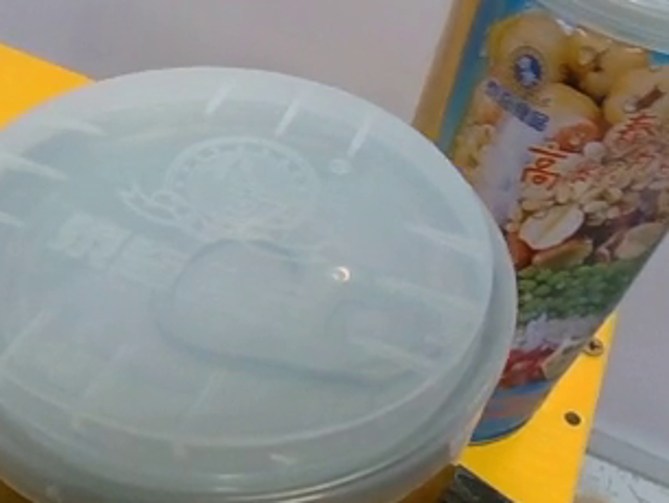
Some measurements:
**Checking: how far is the surface at (x=401, y=22) from my camera right now, in inches? Roughly is fine.**
22 inches

**How far is the surface at (x=364, y=33) from me, looking through this camera, in inches? Roughly is fine.**
23 inches

**how far away is the surface at (x=499, y=388) from the camera in this shot
Report lengths in inches. Roughly is fine.**
9 inches

**How far is the surface at (x=527, y=407) from me, looking through this camera, in inches? Roughly is fine.**
10 inches

**I want to know how far the surface at (x=136, y=160) is from the camera. Report lengths in inches. Roughly is fine.**
4 inches

**Depth reading at the surface at (x=361, y=193), in inches? Roughly is fine.**
4 inches

**Compute the depth of the surface at (x=169, y=84) in camera coordinates. Report lengths in inches. Roughly is fine.**
4 inches

**What is the Euclidean distance between the surface at (x=361, y=193) and the surface at (x=527, y=407), in inches? Roughly is fine.**
7 inches

